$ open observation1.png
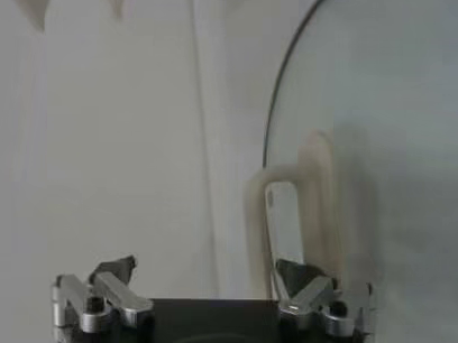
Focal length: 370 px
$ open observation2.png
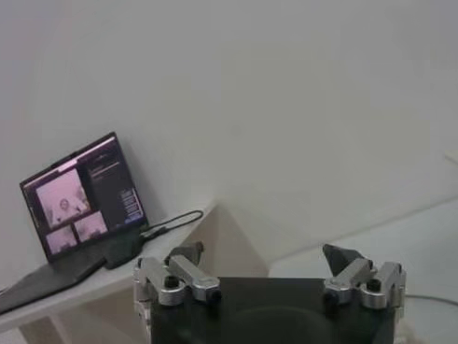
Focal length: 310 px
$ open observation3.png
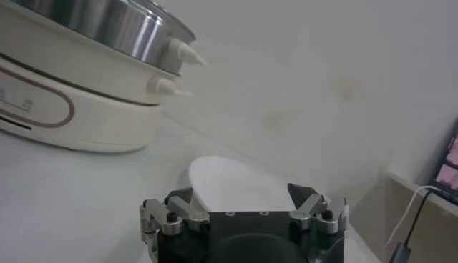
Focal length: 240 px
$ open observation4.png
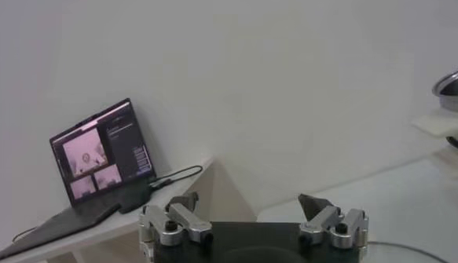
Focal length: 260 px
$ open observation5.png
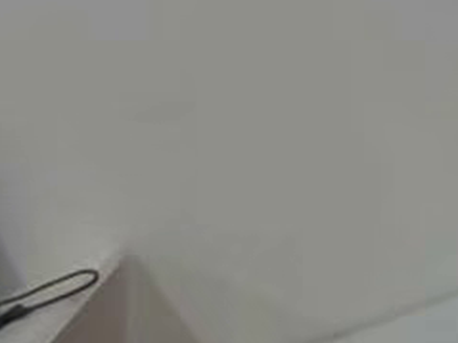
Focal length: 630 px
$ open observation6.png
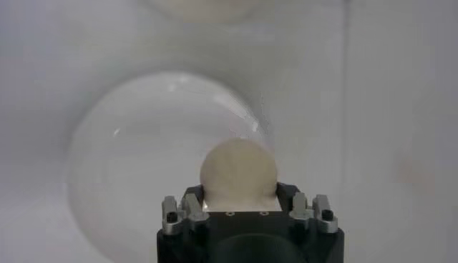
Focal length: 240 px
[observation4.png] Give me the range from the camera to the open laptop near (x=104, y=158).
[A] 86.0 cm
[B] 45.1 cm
A
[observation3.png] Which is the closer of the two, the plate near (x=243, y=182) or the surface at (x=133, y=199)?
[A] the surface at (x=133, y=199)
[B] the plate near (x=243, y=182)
A
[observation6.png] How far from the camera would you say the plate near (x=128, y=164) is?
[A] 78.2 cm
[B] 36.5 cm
B
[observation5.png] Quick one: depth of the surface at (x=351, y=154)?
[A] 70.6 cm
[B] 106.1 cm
A
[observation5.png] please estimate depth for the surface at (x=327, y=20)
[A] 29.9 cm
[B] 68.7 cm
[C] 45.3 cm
B
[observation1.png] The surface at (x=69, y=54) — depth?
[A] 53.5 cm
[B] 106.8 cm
A
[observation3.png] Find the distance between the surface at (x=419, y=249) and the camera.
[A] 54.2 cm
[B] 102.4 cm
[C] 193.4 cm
A
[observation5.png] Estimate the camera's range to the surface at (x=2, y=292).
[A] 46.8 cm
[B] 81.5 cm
B
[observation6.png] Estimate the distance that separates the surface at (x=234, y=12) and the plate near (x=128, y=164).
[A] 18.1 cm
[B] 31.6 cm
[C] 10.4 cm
B
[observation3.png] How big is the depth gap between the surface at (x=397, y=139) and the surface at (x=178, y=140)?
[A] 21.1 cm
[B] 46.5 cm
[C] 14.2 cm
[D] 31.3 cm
C
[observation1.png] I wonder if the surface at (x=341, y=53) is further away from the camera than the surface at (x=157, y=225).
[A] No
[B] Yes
A
